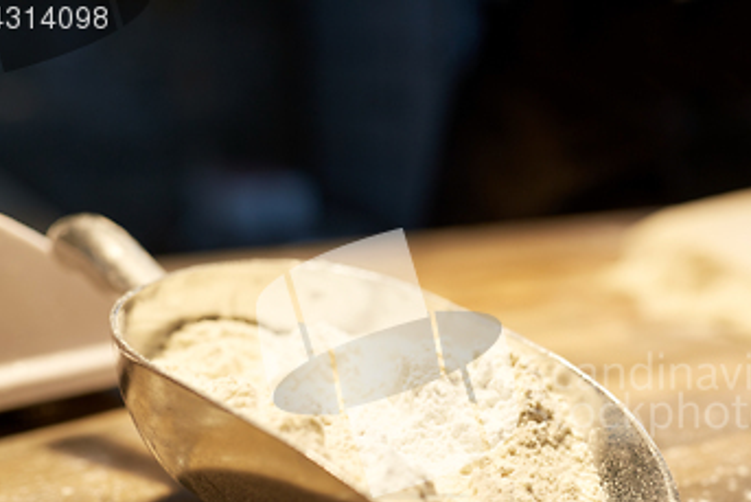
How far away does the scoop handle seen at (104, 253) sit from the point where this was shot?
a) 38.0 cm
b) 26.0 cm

a) 38.0 cm

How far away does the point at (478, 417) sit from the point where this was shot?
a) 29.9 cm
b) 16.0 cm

a) 29.9 cm

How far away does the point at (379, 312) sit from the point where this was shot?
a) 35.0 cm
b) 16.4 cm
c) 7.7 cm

a) 35.0 cm

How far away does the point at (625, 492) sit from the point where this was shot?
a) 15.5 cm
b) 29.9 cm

b) 29.9 cm

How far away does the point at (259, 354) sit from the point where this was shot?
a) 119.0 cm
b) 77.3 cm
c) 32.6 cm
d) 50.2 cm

c) 32.6 cm

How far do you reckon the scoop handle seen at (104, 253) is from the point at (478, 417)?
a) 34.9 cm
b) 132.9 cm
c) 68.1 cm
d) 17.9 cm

d) 17.9 cm

